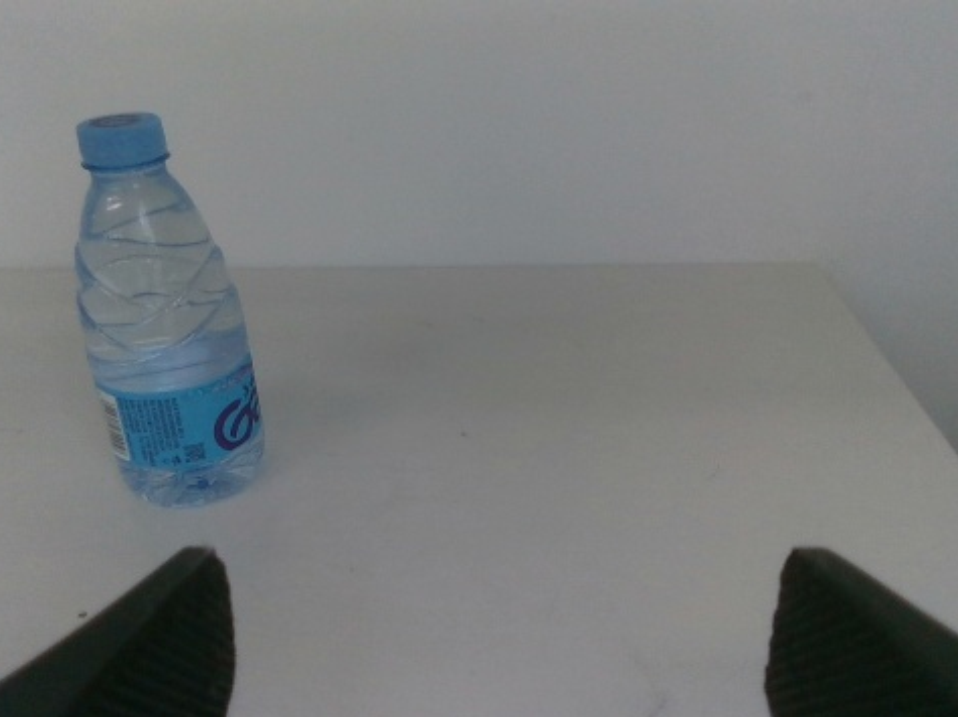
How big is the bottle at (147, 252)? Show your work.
Real span ≈ 16.6 cm
Edges: (117, 115), (202, 504)
Span in pixels = √((202 − 117)² + (504 − 115)²) = 398 px
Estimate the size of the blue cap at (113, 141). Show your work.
Real span ≈ 3.0 cm
Edges: (79, 147), (163, 133)
Span in pixels = √((163 − 79)² + (147 − 133)²) = 85 px
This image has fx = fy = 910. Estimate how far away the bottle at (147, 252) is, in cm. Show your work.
Depth = focal length × real span / span in pixels = 910 × 16.6 / 398 = 38.0 cm
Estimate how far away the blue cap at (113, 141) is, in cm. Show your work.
Depth = focal length × real span / span in pixels = 910 × 3.0 / 85 = 32.1 cm
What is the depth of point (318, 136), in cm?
61.4
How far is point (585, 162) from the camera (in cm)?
61.4
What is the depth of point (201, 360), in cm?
37.6
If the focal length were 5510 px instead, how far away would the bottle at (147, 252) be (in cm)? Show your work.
Depth = focal length × real span / span in pixels = 5510 × 16.6 / 398 = 229.8 cm
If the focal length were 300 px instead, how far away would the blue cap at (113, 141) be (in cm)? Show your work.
Depth = focal length × real span / span in pixels = 300 × 3.0 / 85 = 10.6 cm
